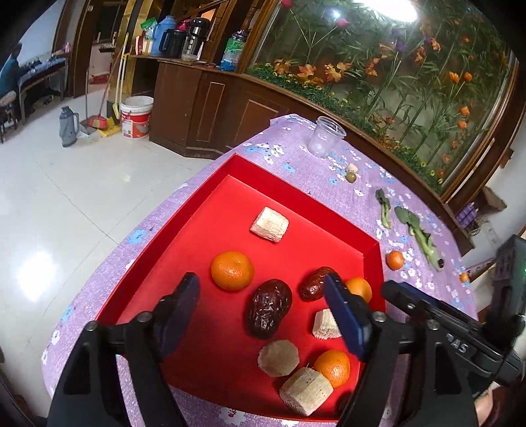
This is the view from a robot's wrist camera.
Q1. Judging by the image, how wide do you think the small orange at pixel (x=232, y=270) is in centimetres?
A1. 3.4

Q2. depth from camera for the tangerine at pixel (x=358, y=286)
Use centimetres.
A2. 19.0

